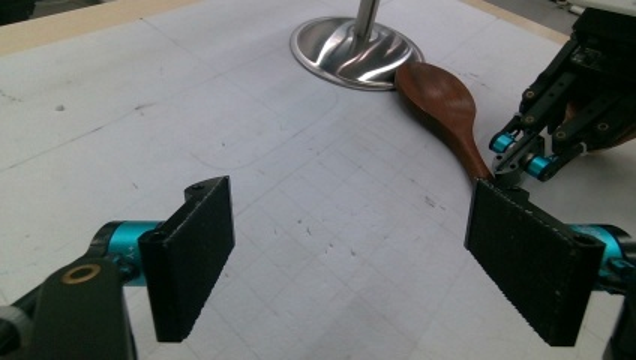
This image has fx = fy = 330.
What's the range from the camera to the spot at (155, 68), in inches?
It's about 11.4 inches away.
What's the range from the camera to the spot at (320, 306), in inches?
It's about 7.0 inches away.
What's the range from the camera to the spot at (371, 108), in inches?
It's about 11.6 inches away.
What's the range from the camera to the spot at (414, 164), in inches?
It's about 10.1 inches away.
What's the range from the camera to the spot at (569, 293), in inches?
It's about 2.6 inches away.
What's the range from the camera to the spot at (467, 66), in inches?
It's about 14.6 inches away.
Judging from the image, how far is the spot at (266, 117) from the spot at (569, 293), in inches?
It's about 9.3 inches.
